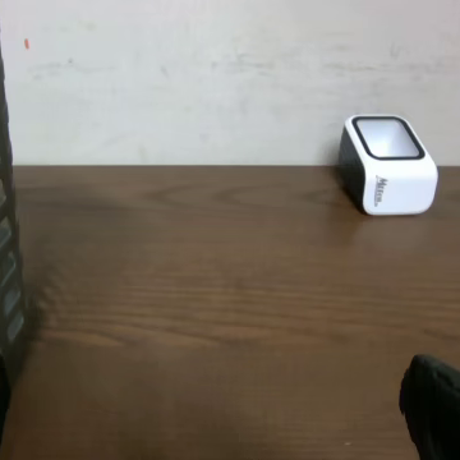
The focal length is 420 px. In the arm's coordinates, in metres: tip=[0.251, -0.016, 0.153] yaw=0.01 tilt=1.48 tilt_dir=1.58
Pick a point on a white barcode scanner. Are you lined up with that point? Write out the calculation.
White barcode scanner: pixel (387, 170)
Spot straight below the gripper: below the image
Gap right in the image: about 0.212 m
Gap up in the image: about 0.372 m
Image right, in the arm's axes = (cos(yaw), sin(yaw)) = (cos(0.01), sin(0.01)) = (1.000, 0.010)
Image up, in the arm's axes = (-sin(yaw), cos(yaw)) = (-0.010, 1.000)
Move = gap right * image right + gap up * image up = 0.212 * (1.000, 0.010) + 0.372 * (-0.010, 1.000) = (0.208, 0.374) m
Target = tip + move = (0.251, -0.016) + (0.208, 0.374) = (0.459, 0.358) m
Distance to move = sqrt(0.208^2 + 0.374^2) = 0.428 m
Lined up (within 0.02 m)? 0.428 >= 0.02, so no
